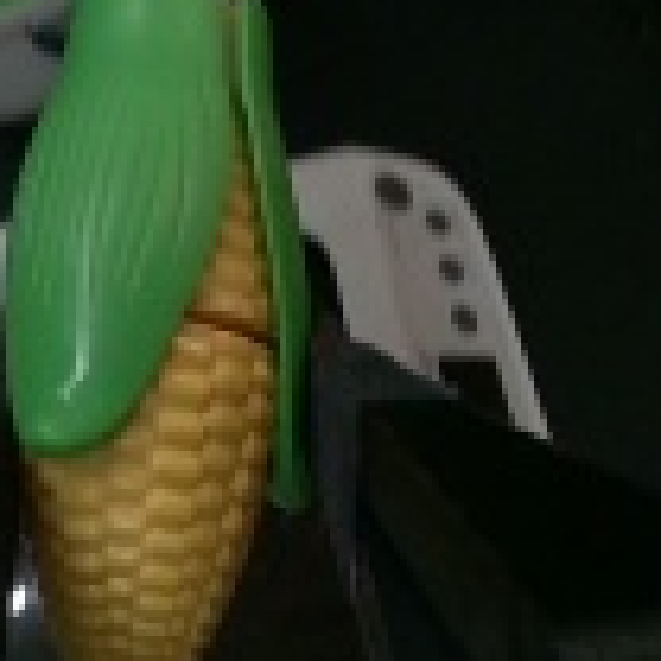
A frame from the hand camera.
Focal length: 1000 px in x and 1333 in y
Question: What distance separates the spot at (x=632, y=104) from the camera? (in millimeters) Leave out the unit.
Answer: 405

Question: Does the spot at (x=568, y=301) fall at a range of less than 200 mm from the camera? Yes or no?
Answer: No.

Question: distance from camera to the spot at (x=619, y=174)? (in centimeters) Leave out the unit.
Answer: 39.3

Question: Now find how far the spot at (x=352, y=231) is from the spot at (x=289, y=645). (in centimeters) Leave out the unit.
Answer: 10.9

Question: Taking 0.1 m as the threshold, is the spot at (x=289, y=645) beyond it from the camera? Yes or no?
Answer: Yes.

